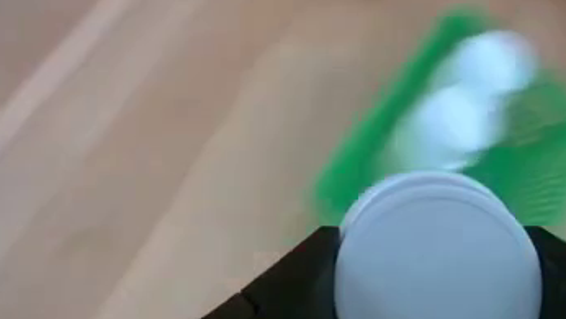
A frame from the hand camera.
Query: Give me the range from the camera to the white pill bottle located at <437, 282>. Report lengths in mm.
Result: around 87 millimeters
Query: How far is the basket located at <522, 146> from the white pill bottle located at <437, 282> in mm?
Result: around 272 millimeters
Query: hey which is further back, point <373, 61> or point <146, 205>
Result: point <373, 61>
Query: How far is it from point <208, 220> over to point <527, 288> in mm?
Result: around 222 millimeters
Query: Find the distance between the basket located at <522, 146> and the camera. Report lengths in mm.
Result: around 324 millimeters
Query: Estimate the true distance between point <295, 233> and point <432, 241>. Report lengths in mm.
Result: around 205 millimeters
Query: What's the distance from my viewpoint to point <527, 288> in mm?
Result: around 74 millimeters
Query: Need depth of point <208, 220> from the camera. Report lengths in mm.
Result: around 283 millimeters
